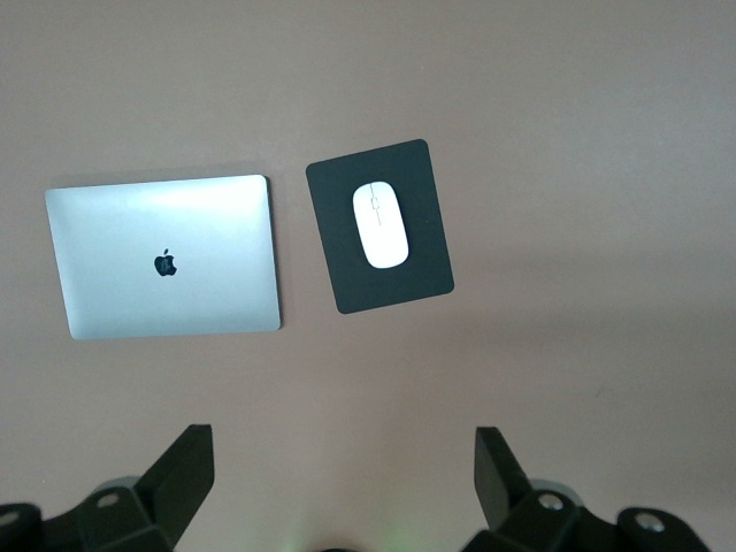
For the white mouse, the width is 2.2 in.
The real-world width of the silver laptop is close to 8.4 in.
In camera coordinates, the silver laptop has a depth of 23.9 in.
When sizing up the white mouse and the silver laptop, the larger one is the silver laptop.
